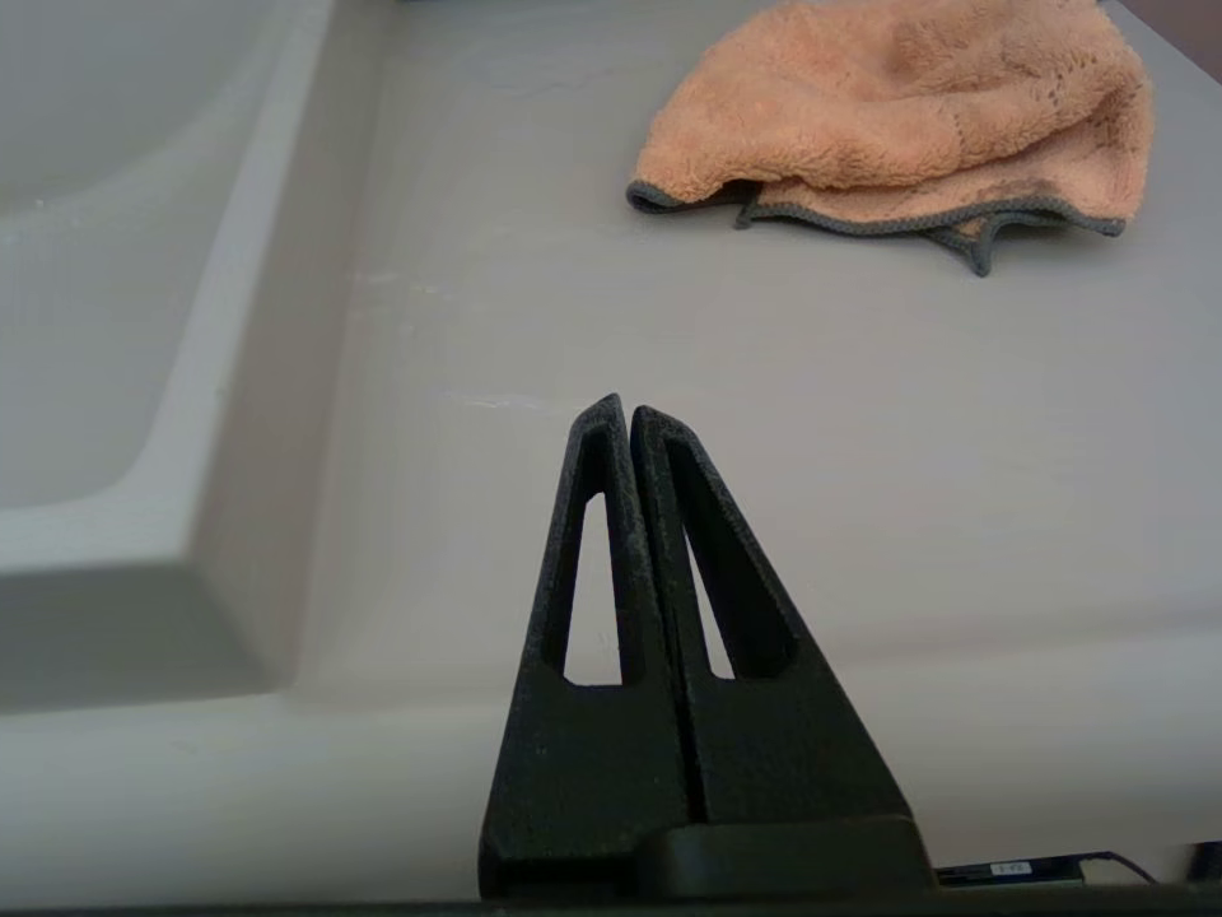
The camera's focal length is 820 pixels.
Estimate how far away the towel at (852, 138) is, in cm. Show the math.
Physical span: about 16.7 cm
Opposite edges: (648, 138), (1151, 138)
Apparent span = 1151 - 648 = 503 px
Distance from the camera = focal length * physical span / apparent span = 820 * 16.7 / 503 = 27.2 cm
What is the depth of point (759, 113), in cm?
29.0
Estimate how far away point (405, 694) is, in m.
0.197
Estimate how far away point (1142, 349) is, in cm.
25.5
